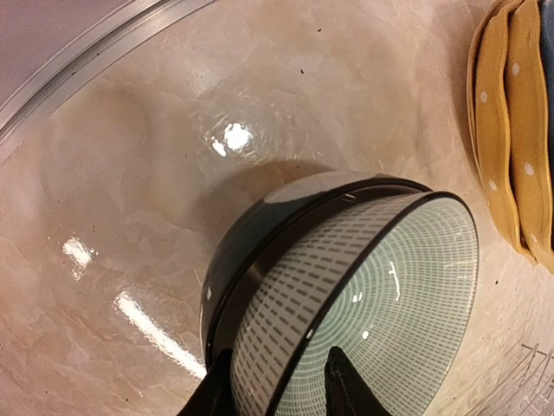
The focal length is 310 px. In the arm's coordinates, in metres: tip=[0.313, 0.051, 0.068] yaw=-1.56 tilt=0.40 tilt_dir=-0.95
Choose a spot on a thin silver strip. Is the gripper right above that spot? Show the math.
Thin silver strip: pixel (135, 22)
Going straight down, the gripper lands at: (240, 283)
Offset right in the image ≈ -0.045 m
Offset up in the image ≈ 0.127 m
Image right, in the arm's axes = (cos(yaw), sin(yaw)) = (cos(-1.56), sin(-1.56)) = (0.011, -1.000)
Image up, in the arm's axes = (-sin(yaw), cos(yaw)) = (1.000, 0.011)
Move = offset right · image right + offset up · image up = -0.045 · (0.011, -1.000) + 0.127 · (1.000, 0.011) = (0.127, 0.046) m
New position = tip + move = (0.313, 0.051) + (0.127, 0.046) = (0.440, 0.097) m
Length of the move = √(0.127² + 0.046²) = 0.135 m
Lined up (within 0.02 m)? 0.135 ≥ 0.02, so no
